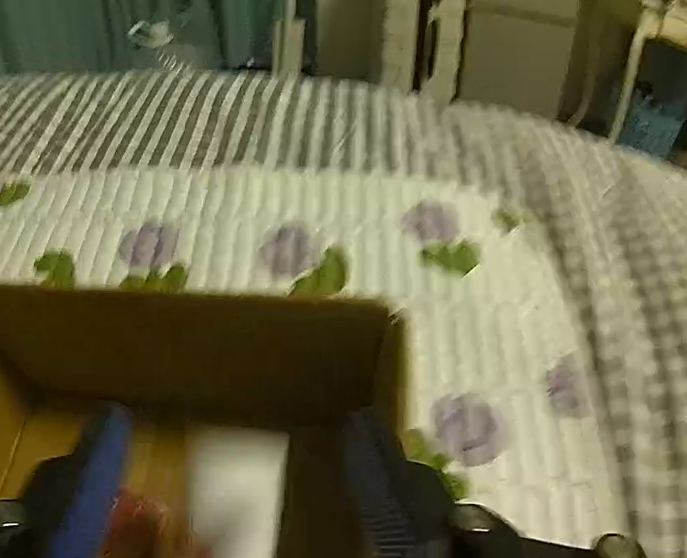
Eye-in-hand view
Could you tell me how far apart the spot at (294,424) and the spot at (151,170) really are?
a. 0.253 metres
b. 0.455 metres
a.

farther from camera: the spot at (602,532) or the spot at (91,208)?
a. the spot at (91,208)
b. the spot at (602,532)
a.

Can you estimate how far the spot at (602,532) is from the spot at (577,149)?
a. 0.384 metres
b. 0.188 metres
a.

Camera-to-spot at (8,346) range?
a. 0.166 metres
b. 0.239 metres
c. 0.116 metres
b.

